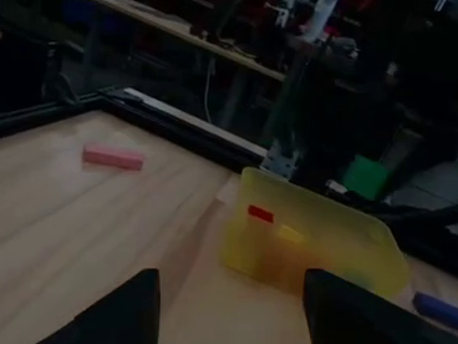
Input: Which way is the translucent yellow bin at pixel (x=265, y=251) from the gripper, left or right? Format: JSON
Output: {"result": "right"}
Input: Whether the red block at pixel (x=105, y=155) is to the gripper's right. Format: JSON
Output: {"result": false}
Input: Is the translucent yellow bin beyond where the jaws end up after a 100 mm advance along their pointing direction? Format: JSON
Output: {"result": true}
